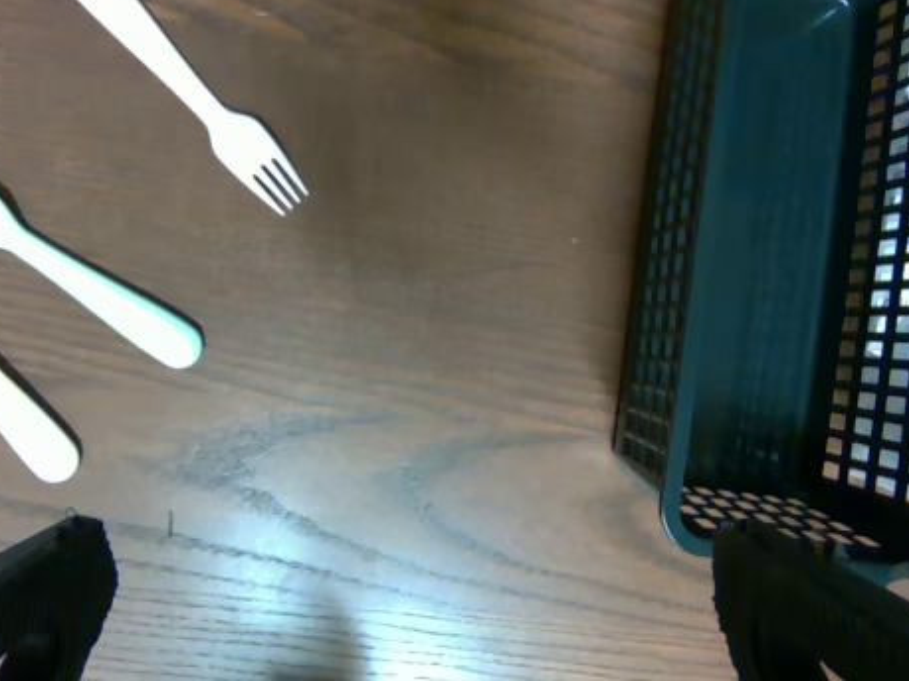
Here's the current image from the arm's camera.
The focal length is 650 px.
How much left-right adjustment before the fingers are lined up with the green basket near (795,266)?
207 millimeters right
Report the depth value at the green basket near (795,266).
about 337 millimeters
